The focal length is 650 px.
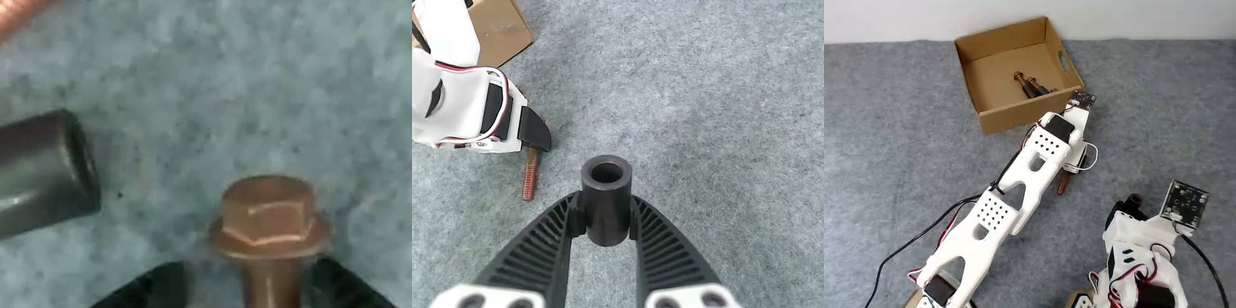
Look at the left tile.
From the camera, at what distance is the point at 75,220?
0.119 meters

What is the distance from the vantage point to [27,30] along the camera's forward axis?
0.365 feet

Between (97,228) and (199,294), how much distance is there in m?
0.023

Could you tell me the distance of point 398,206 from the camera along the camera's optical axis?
0.392 feet

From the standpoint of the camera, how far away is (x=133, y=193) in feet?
0.386

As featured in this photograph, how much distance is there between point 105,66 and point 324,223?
0.150 feet

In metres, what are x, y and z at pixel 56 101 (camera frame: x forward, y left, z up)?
(0.114, 0.026, 0.009)

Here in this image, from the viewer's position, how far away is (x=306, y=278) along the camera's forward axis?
11.5 cm

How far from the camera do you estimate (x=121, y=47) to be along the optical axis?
112 millimetres

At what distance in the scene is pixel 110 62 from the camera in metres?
0.112

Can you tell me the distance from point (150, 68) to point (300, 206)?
36mm

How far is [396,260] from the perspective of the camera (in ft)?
0.400

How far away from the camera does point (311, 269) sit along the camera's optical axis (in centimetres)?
11.5

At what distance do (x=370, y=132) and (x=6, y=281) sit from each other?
0.072 metres

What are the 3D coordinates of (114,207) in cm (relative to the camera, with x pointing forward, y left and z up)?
(11.8, 1.7, -1.0)

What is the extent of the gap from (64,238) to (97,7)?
42 millimetres

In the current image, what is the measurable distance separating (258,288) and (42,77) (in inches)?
2.04

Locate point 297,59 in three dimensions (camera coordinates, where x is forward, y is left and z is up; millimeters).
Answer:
(113, -16, 16)
